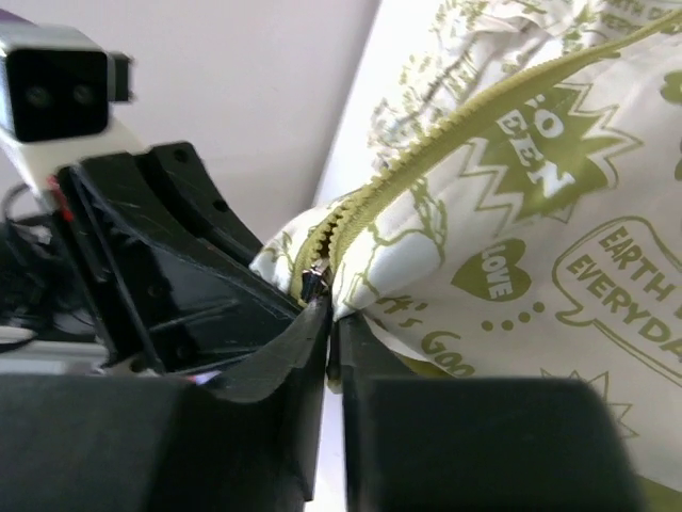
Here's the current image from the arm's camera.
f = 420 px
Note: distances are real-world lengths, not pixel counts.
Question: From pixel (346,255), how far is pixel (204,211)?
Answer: About 8.2 cm apart.

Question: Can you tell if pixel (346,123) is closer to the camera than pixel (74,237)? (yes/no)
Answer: no

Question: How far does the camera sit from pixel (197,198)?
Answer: Pixel (197,198) sits about 19.0 cm away.

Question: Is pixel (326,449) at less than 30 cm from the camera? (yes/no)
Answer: no

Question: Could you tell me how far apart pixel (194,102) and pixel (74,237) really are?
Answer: I get 54.9 cm.

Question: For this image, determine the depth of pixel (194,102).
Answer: Roughly 66.5 cm from the viewpoint.

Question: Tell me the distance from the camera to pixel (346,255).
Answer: Looks like 13.9 cm.

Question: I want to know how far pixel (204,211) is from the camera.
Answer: The camera is 18.7 cm from pixel (204,211).

